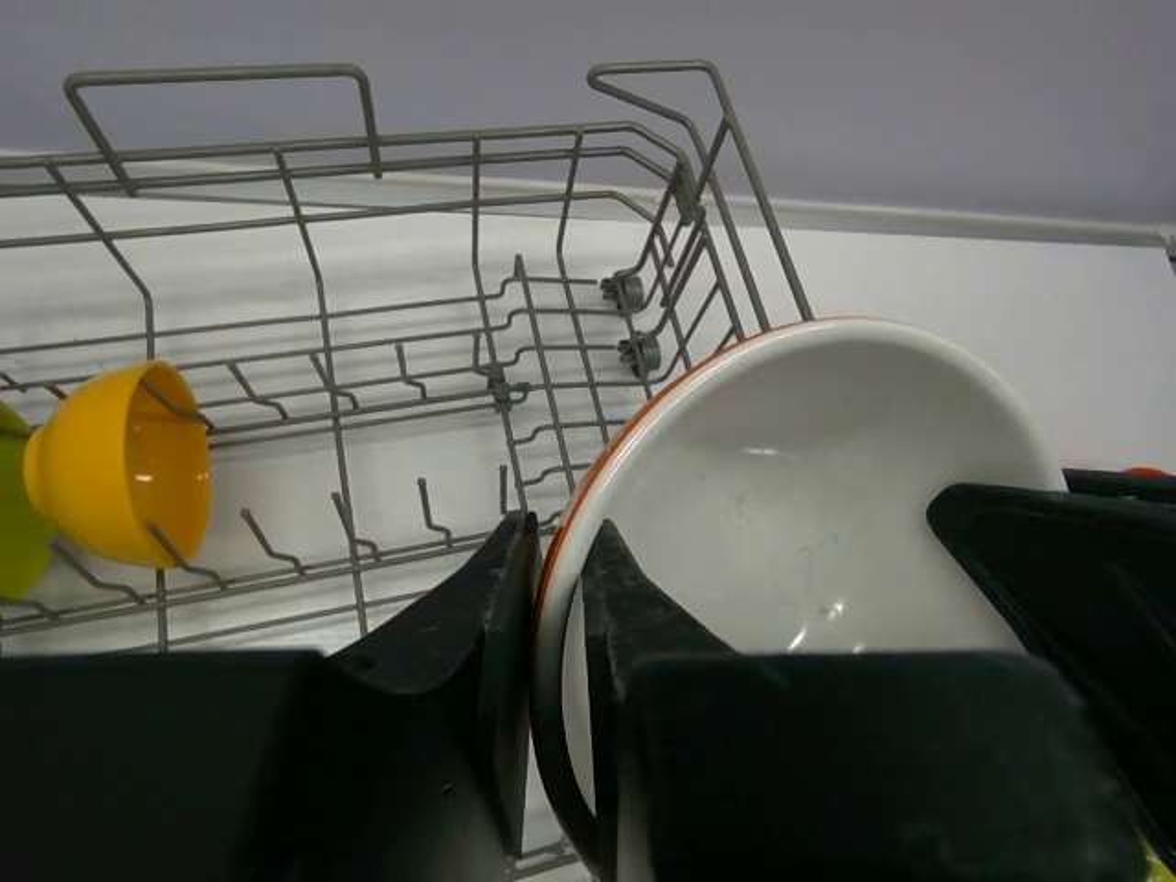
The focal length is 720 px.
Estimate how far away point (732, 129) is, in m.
0.332
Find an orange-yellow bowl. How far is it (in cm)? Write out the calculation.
Location: (114, 460)
Edges: (118, 370), (118, 561)
Span in the image = 561 − 370 = 191 px
True span ≈ 9.4 cm
Distance = focal length × true span ÷ span in the image = 720 × 9.4 ÷ 191 = 35.4 cm
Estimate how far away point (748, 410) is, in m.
0.146
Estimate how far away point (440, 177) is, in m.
0.560
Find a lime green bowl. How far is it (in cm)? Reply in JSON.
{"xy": [10, 515], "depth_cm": 38.6}
